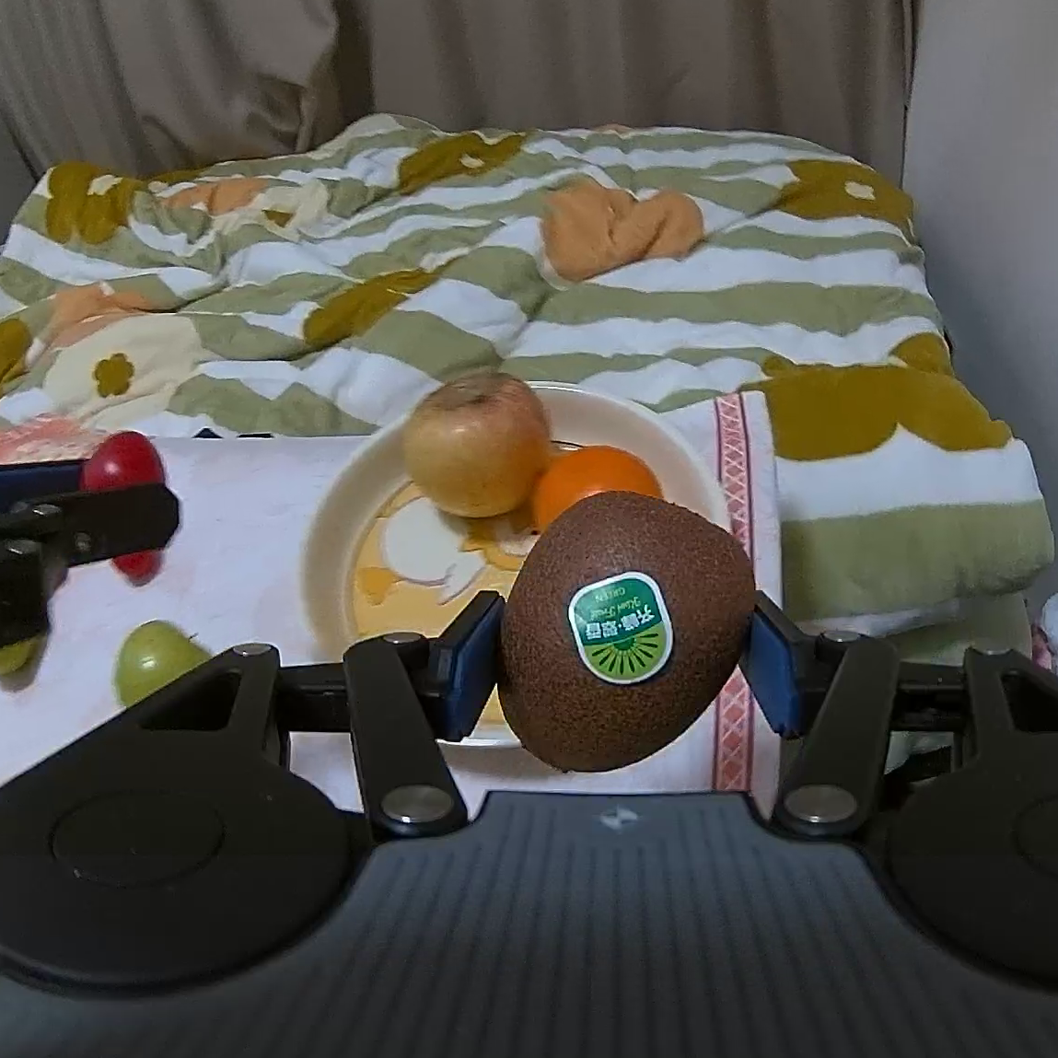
The green fruit seen at (x=156, y=658), when compared with the brown kiwi in the photo, sits on the left.
toward the brown kiwi, the camera-relative depth direction for the green fruit seen at (x=156, y=658): closer
